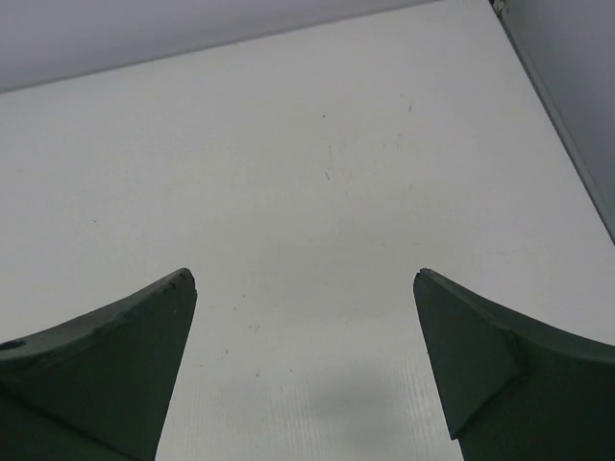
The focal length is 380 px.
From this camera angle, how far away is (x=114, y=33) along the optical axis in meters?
0.592

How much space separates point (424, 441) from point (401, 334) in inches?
3.92

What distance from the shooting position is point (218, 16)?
1.927ft

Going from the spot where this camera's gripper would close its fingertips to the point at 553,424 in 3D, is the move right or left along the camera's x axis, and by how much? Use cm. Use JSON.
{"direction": "right", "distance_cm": 4.6}

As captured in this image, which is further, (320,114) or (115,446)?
(320,114)

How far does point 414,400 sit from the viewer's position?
36.3cm

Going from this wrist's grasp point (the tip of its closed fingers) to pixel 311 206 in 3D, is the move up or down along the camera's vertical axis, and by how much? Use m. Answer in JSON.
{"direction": "up", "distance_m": 0.050}

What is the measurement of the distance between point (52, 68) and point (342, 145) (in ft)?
1.743

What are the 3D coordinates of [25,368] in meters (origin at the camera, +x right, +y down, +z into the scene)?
(-0.046, 0.022, 0.060)

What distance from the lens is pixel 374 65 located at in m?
0.548

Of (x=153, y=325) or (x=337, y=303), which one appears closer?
(x=153, y=325)

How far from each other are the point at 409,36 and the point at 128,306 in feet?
1.955

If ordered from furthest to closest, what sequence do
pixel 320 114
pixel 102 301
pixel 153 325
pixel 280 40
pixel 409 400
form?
pixel 280 40
pixel 320 114
pixel 102 301
pixel 409 400
pixel 153 325

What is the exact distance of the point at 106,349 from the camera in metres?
0.084

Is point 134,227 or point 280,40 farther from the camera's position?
point 280,40

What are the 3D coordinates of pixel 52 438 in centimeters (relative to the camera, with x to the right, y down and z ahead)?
(-4.8, 3.8, 6.9)

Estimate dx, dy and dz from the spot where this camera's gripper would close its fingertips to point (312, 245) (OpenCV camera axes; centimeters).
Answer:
(0.6, -0.3, 29.5)

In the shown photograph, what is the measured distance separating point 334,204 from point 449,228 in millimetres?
137

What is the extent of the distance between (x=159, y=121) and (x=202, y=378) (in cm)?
37.8

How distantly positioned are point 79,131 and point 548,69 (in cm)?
68.7

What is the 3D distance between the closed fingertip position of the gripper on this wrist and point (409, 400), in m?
0.278

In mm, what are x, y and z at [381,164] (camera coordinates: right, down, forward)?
(93, -87, 476)

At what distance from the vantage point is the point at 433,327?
129mm

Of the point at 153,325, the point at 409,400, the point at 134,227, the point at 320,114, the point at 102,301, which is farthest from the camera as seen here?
the point at 320,114

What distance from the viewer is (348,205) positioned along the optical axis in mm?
459

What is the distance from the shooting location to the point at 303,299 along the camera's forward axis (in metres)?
0.419

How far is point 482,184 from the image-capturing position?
0.446 m
